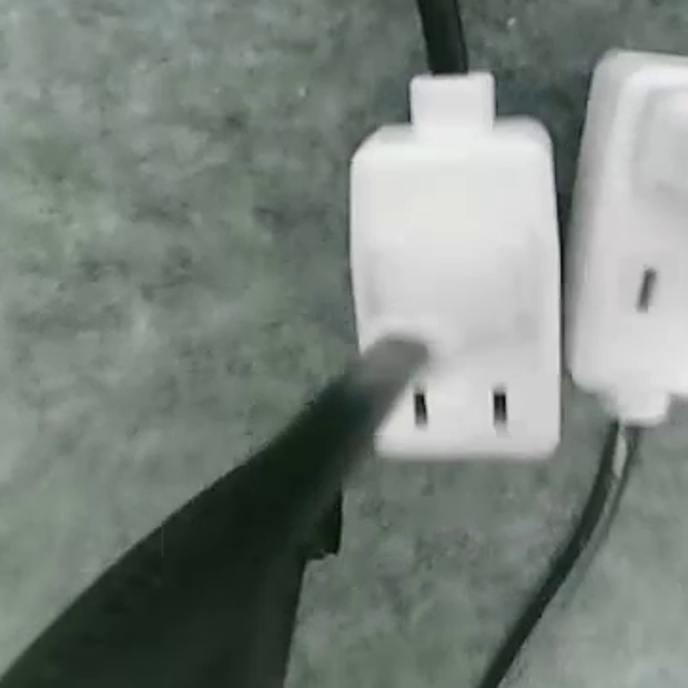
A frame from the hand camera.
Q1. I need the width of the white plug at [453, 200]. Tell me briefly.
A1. 2.9 cm wide.

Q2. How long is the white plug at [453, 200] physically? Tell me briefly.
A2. 5.5 cm or so.

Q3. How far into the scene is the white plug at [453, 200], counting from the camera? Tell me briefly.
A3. The white plug at [453, 200] sits about 11.6 cm away.

